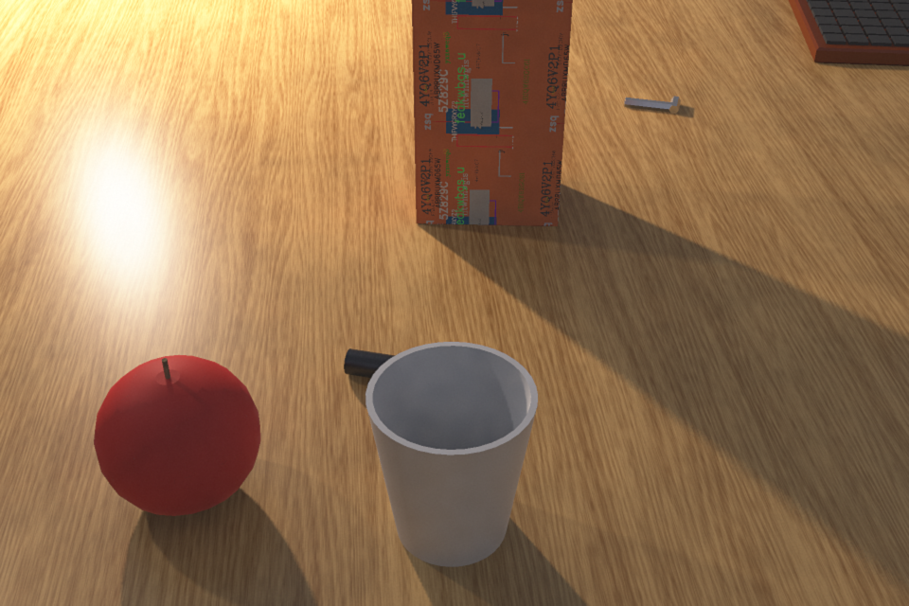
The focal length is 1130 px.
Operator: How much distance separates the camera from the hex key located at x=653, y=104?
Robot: 0.882 m.
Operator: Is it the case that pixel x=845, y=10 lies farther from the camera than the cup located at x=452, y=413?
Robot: Yes.
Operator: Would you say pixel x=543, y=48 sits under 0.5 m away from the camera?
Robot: No.
